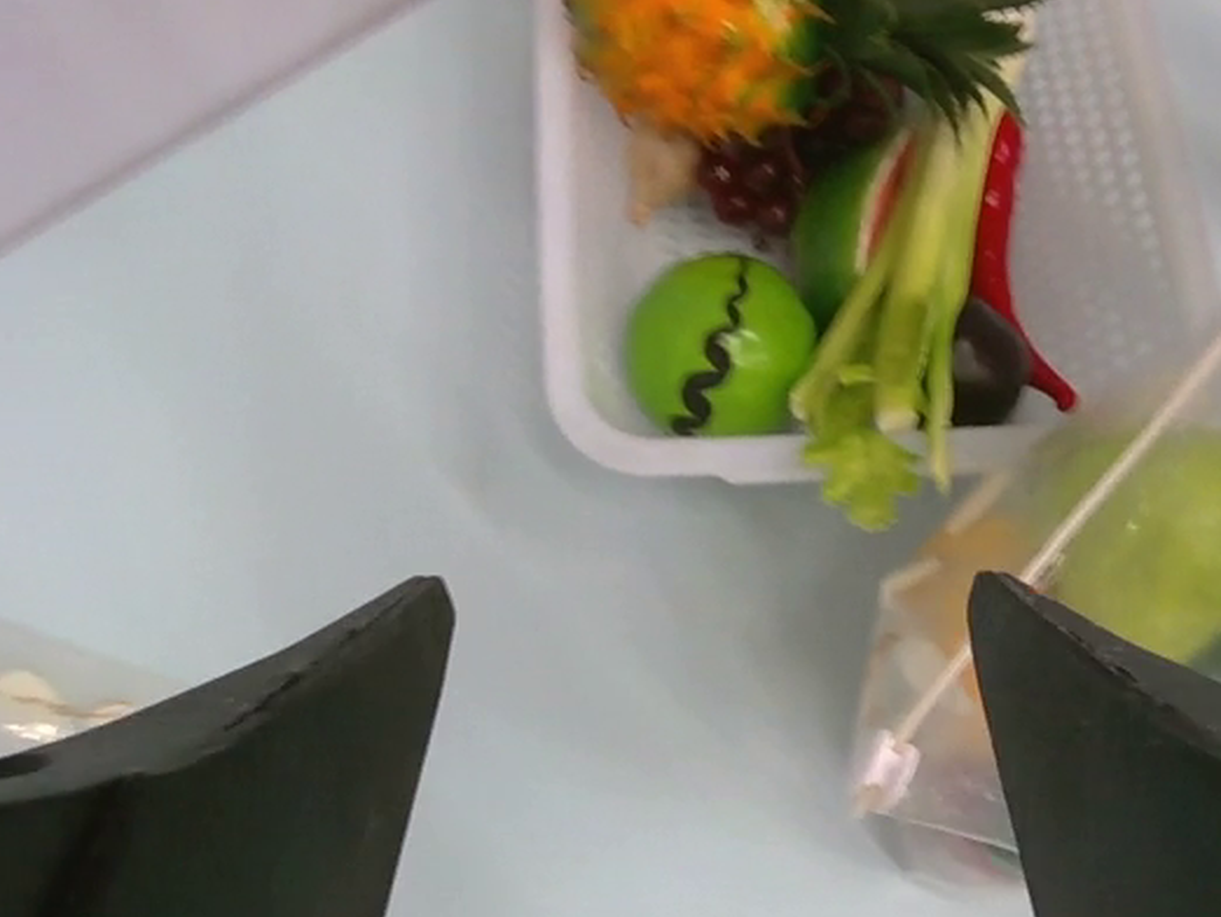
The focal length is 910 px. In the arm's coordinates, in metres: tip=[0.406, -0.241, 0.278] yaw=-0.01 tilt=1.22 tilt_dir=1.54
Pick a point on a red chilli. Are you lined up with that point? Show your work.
Red chilli: pixel (995, 225)
Going straight down, the gripper lands at: (677, 711)
Error right in the picture ≈ 0.155 m
Error up in the picture ≈ 0.231 m
Picture right, in the arm's axes = (cos(yaw), sin(yaw)) = (cos(-0.01), sin(-0.01)) = (1.000, -0.010)
Picture up, in the arm's axes = (-sin(yaw), cos(yaw)) = (0.010, 1.000)
Move = error right * picture right + error up * picture up = 0.155 * (1.000, -0.010) + 0.231 * (0.010, 1.000) = (0.157, 0.229) m
Goal = tip + move = (0.406, -0.241) + (0.157, 0.229) = (0.563, -0.012) m
Distance to move = sqrt(0.157^2 + 0.229^2) = 0.278 m
Lined up (within 0.02 m)? 0.278 >= 0.02, so no
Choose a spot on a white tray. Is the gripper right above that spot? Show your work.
White tray: pixel (1114, 272)
Going straight down, the gripper lands at: (677, 711)
Error right in the picture ≈ 0.192 m
Error up in the picture ≈ 0.184 m
Picture right, in the arm's axes = (cos(yaw), sin(yaw)) = (cos(-0.01), sin(-0.01)) = (1.000, -0.010)
Picture up, in the arm's axes = (-sin(yaw), cos(yaw)) = (0.010, 1.000)
Move = error right * picture right + error up * picture up = 0.192 * (1.000, -0.010) + 0.184 * (0.010, 1.000) = (0.194, 0.182) m
Goal = tip + move = (0.406, -0.241) + (0.194, 0.182) = (0.600, -0.059) m
Distance to move = sqrt(0.194^2 + 0.182^2) = 0.266 m
Lined up (within 0.02 m)? 0.266 >= 0.02, so no
